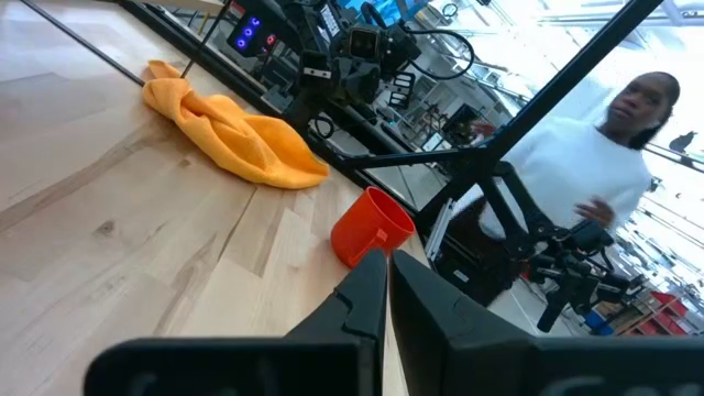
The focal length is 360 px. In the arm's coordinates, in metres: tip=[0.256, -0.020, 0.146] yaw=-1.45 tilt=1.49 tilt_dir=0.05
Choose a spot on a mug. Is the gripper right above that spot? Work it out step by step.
Mug: pixel (370, 227)
Spot straight below the gripper: below the picture
Offset right in the picture ≈ 0.113 m
Offset up in the picture ≈ 0.308 m
Picture right, in the arm's axes = (cos(yaw), sin(yaw)) = (cos(-1.45), sin(-1.45)) = (0.121, -0.993)
Picture up, in the arm's axes = (-sin(yaw), cos(yaw)) = (0.993, 0.121)
Move = offset right × picture right + offset up × picture up = 0.113 × (0.121, -0.993) + 0.308 × (0.993, 0.121) = (0.320, -0.075) m
New position = tip + move = (0.256, -0.020) + (0.320, -0.075) = (0.576, -0.095) m
Distance to move = √(0.320² + (-0.075)²) = 0.329 m
Lined up (within 0.02 m)? 0.329 ≥ 0.02, so no
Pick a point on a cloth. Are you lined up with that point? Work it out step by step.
Cloth: pixel (233, 136)
Spot straight below the gripper: below the picture
Offset right in the picture ≈ -0.087 m
Offset up in the picture ≈ 0.338 m
Picture right, in the arm's axes = (cos(yaw), sin(yaw)) = (cos(-1.45), sin(-1.45)) = (0.121, -0.993)
Picture up, in the arm's axes = (-sin(yaw), cos(yaw)) = (0.993, 0.121)
Move = offset right × picture right + offset up × picture up = -0.087 × (0.121, -0.993) + 0.338 × (0.993, 0.121) = (0.325, 0.127) m
New position = tip + move = (0.256, -0.020) + (0.325, 0.127) = (0.581, 0.107) m
Distance to move = √(0.325² + 0.127²) = 0.349 m
Lined up (within 0.02 m)? 0.349 ≥ 0.02, so no
